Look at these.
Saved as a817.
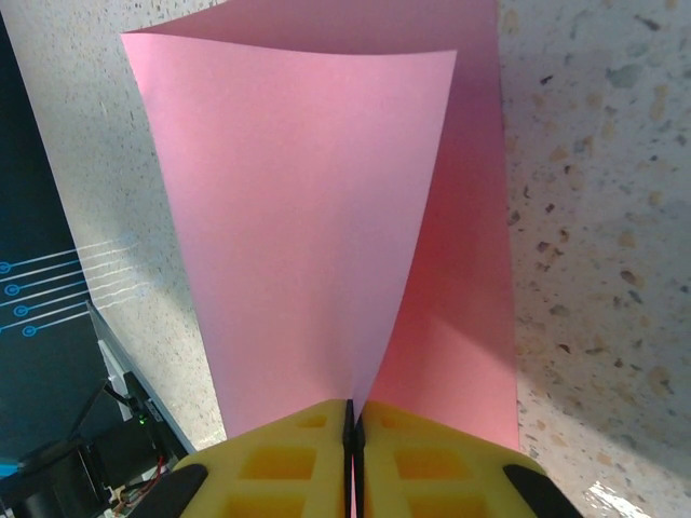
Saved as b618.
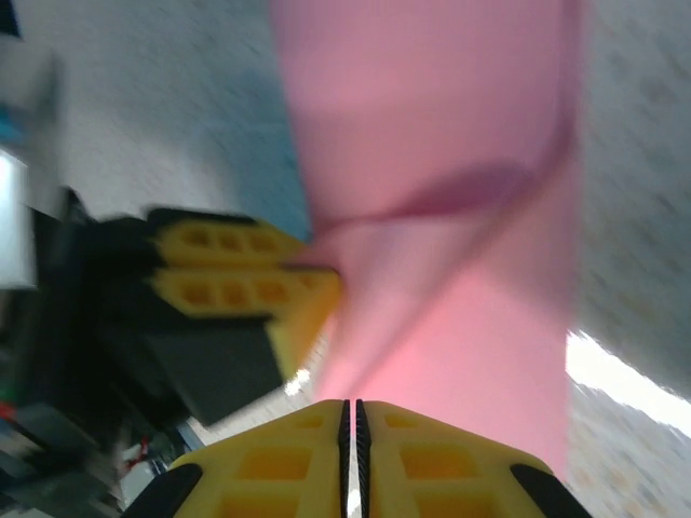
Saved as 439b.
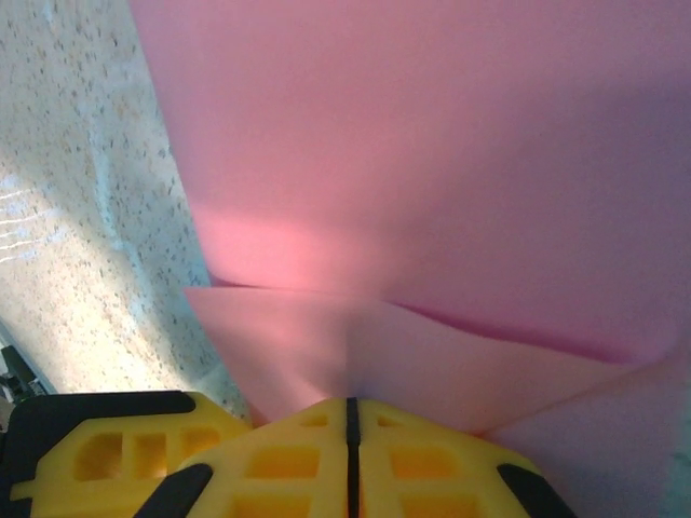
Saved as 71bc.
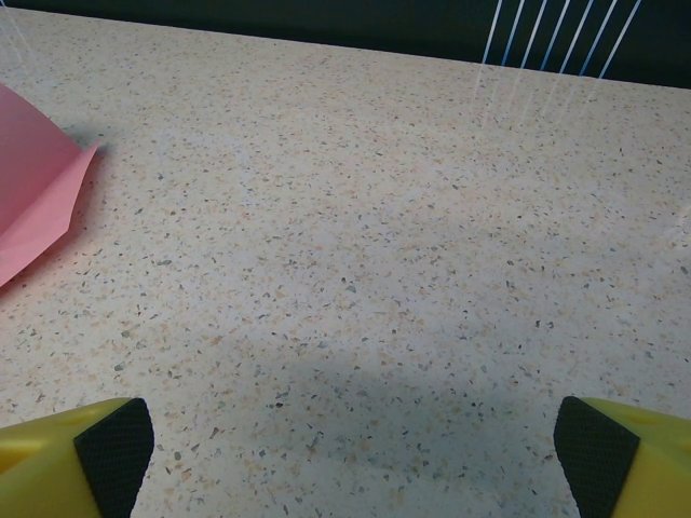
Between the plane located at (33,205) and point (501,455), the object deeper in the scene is the plane located at (33,205).
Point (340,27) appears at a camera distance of 41 cm.
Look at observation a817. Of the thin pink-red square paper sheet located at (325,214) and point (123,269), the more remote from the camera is point (123,269).
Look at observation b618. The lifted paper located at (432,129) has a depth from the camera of 12 cm.
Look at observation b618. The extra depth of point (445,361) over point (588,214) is 4 cm.
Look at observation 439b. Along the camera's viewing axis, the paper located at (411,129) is 6 cm out.
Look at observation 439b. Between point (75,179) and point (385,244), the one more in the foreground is point (385,244).
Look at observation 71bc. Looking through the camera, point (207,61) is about 37 cm away.
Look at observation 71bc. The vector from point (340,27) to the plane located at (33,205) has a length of 31 cm.
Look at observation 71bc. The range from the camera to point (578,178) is 29 cm.
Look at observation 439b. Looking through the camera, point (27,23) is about 14 cm away.
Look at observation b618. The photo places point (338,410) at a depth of 8 cm.
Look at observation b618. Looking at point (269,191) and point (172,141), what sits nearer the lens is point (269,191).
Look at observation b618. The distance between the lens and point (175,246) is 14 cm.
